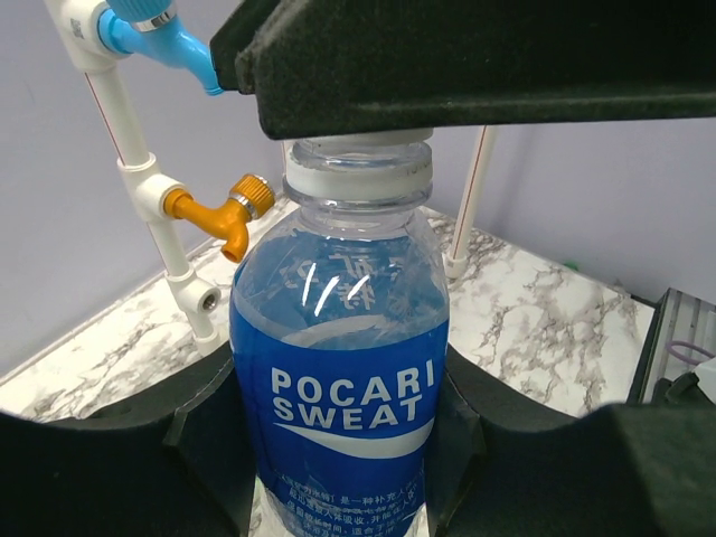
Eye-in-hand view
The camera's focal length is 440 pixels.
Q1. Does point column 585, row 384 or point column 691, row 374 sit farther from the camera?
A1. Point column 585, row 384

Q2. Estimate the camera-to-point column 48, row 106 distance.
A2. 50.7 centimeters

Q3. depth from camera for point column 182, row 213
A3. 40.1 centimeters

